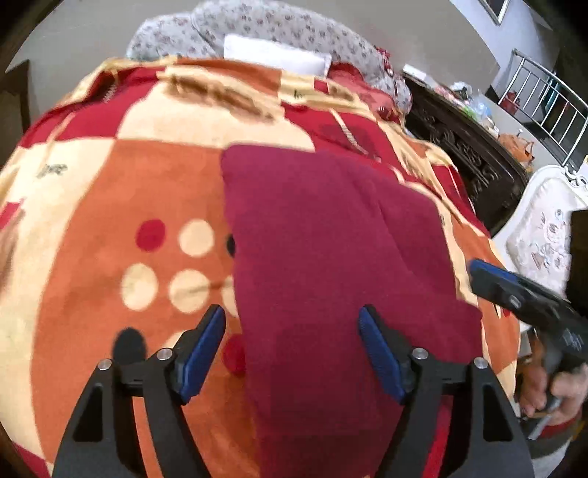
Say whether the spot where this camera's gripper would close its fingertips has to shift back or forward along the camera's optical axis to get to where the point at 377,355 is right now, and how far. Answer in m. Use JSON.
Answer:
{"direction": "back", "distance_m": 0.046}

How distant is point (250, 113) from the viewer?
275mm

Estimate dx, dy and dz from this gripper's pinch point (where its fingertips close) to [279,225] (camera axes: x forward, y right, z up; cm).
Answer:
(0.0, -0.7, 4.7)

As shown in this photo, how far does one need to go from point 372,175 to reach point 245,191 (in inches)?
4.27

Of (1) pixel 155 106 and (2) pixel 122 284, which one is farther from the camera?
(1) pixel 155 106

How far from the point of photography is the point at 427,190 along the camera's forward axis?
315 mm

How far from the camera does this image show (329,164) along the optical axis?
16.8 centimetres

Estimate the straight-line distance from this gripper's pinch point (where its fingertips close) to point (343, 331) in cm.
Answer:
3.5

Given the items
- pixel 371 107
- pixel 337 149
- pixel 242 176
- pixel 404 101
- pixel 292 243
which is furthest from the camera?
pixel 404 101

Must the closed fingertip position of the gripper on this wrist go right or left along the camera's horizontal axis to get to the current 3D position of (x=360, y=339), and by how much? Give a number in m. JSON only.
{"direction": "right", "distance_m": 0.035}

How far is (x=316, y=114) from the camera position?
408mm

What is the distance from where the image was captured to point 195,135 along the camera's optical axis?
211mm

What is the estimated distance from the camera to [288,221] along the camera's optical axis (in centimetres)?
13.3

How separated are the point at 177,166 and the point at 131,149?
0.063m

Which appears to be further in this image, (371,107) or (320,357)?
(371,107)

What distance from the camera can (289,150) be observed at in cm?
16.7

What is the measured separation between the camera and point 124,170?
6.61 inches

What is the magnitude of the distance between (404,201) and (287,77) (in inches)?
17.32

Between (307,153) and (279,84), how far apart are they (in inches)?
14.82

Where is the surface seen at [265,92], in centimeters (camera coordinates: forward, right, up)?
(38.7, -5.7, 32.3)

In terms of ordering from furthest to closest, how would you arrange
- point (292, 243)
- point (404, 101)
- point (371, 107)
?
point (404, 101)
point (371, 107)
point (292, 243)

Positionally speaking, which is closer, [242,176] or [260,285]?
[260,285]

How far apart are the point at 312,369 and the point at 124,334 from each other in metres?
0.124

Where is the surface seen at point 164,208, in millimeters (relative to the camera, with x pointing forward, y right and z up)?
(172, -112, 34)

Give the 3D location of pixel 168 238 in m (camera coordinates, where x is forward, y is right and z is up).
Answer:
(0.163, -0.100, 0.007)

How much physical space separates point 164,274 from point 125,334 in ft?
0.179

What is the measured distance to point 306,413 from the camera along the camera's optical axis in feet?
0.281
